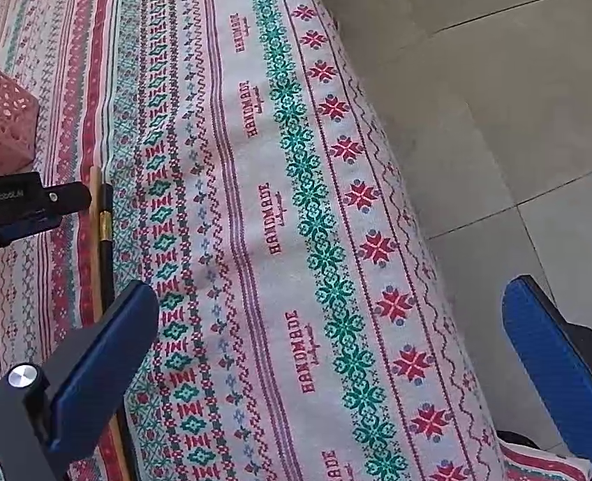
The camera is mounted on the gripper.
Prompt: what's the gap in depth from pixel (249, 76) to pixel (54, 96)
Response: 83 mm

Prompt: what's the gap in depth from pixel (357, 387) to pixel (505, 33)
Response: 344 mm

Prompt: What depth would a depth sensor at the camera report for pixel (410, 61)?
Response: 571 mm

